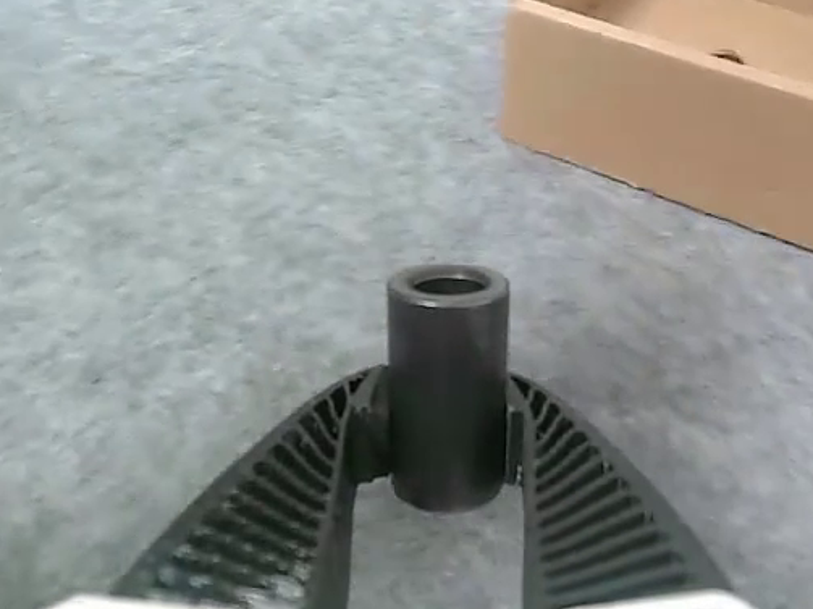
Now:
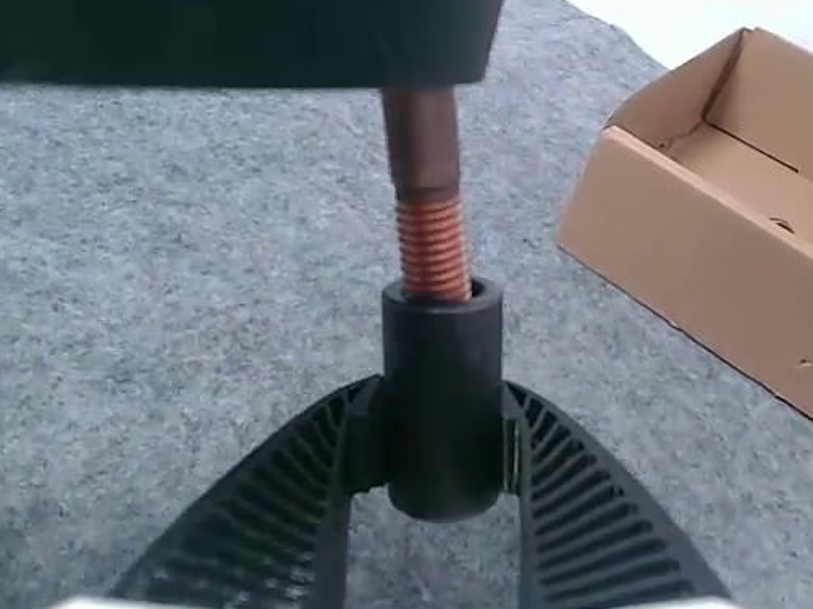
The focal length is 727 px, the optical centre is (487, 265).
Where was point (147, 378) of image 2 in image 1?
[119, 372]
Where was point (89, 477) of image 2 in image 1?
[85, 479]
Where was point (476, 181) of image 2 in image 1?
[407, 94]
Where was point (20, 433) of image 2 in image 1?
[9, 455]
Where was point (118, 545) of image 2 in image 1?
[128, 534]
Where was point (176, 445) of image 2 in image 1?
[162, 427]
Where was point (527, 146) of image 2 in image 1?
[454, 43]
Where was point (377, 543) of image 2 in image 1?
hidden
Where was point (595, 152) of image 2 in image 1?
[511, 31]
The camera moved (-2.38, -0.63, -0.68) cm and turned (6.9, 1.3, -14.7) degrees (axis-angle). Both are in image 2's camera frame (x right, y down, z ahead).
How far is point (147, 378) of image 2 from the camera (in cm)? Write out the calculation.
Match in image 1: (119, 372)
Lens distortion: small
Without the rotation = (119, 372) rotated by (-6.9, -1.3, 14.7) degrees = (65, 361)
Disparity in x = 65 - 147 = -82 px
Pixels from centre = 65 - 487 = -422 px
Depth = (focal length * move right - pixels from centre * move ahead) / disparity = (727 * (-2.38) - (-422) * (-0.68)) / (-82) = (-1730.26 - 286.96) / (-82) = -2017.22 / (-82) = 24.6 cm
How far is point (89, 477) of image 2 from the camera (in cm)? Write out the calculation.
Match in image 1: (85, 479)
Lens distortion: small
Without the rotation = (85, 479) rotated by (-6.9, -1.3, 14.7) degrees = (-6, 462)
Disparity in x = -6 - 89 = -95 px
Pixels from centre = -6 - 487 = -493 px
Depth = (focal length * move right - pixels from centre * move ahead) / disparity = (727 * (-2.38) - (-493) * (-0.68)) / (-95) = (-1730.26 - 335.24) / (-95) = -2065.5 / (-95) = 21.7 cm
